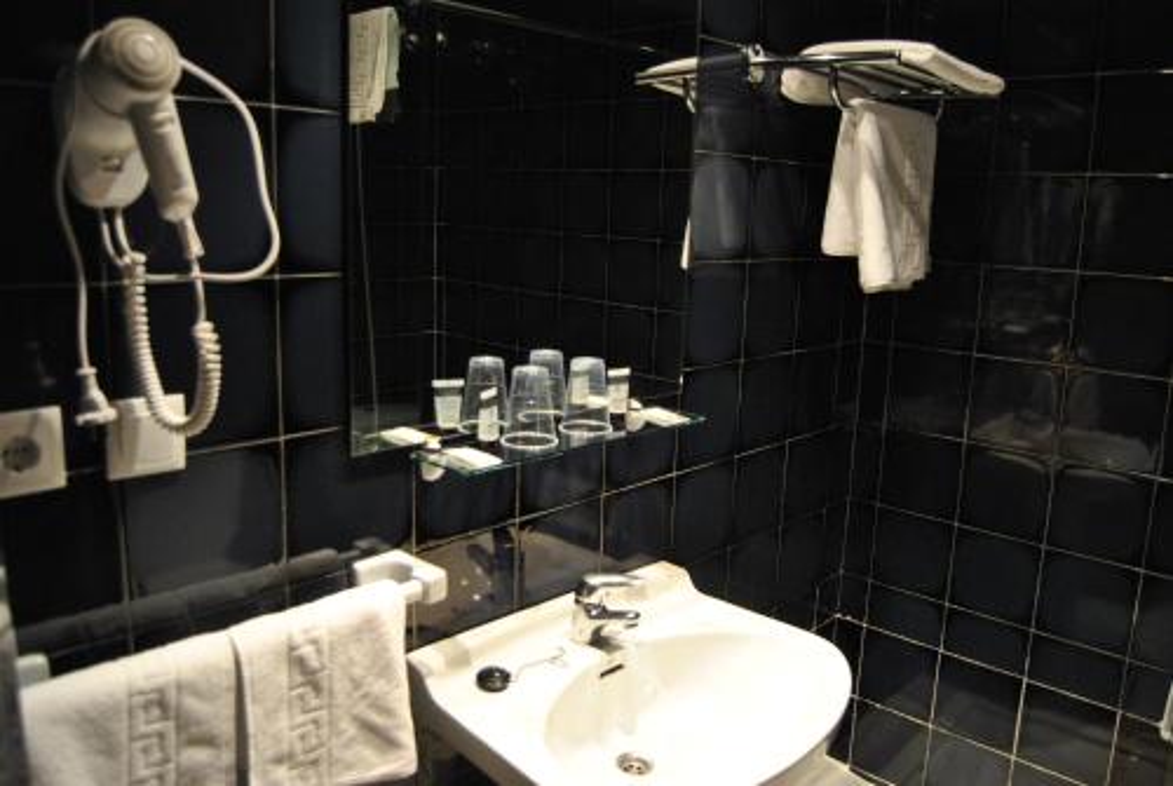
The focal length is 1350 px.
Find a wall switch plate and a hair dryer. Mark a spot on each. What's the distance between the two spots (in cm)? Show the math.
Wall switch plate: pixel (144, 442), depth ≈ 142.9 cm
Hair dryer: pixel (116, 177), depth ≈ 135.6 cm
Gap across the image ≈ 26.9 cm
Depth gap = 142.9 - 135.6 = 7.3 cm
Distance = √(gap across the image² + depth gap²) = √(26.9² + 7.3²) = 27.9 cm
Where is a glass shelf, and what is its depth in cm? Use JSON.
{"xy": [531, 458], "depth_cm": 176.2}
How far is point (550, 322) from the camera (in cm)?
188.2
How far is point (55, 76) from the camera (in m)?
1.337
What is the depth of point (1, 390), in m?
1.348
